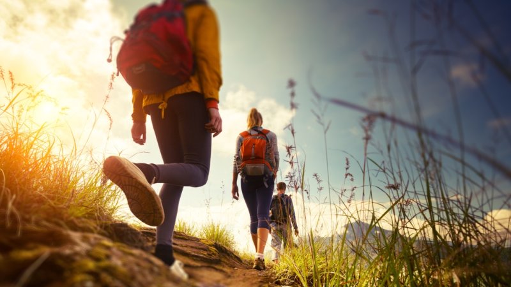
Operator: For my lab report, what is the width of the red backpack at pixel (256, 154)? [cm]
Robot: 29.6 cm
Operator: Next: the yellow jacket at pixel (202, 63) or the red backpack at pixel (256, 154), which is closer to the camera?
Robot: the yellow jacket
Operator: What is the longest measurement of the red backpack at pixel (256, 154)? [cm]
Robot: 42.4 cm
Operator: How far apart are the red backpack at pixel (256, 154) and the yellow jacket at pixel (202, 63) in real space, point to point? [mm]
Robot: 1450 mm
